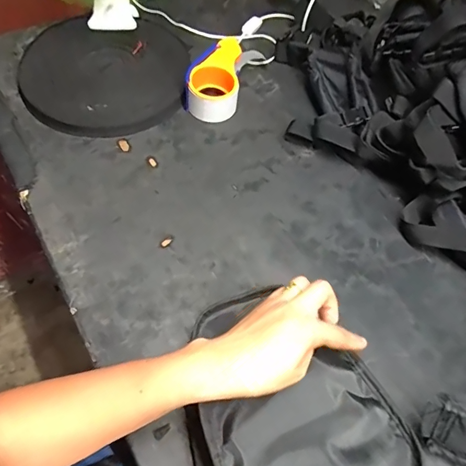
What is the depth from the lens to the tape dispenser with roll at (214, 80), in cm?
66.4
